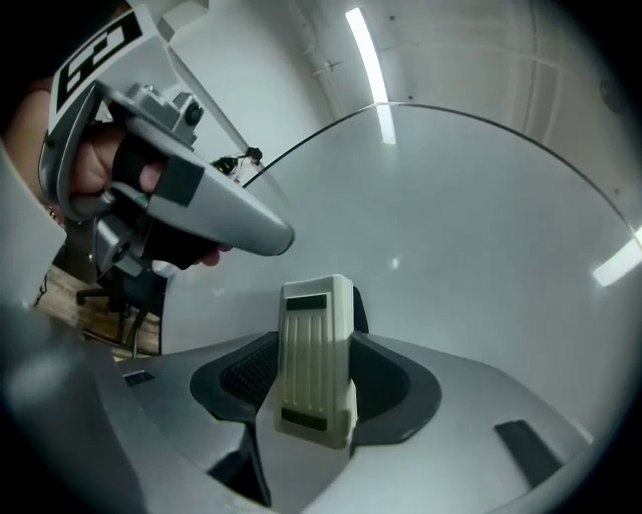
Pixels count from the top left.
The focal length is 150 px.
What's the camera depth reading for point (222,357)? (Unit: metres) Somewhere near 0.061 m.
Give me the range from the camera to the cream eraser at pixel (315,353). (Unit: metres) It's roughly 0.086 m from the lens.
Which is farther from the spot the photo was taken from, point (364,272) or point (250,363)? Point (364,272) is farther.
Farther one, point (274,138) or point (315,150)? Looks like point (274,138).
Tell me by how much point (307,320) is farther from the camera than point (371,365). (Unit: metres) Looks like 0.025 m.
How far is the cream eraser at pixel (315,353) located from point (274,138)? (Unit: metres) It comes to 2.802 m.
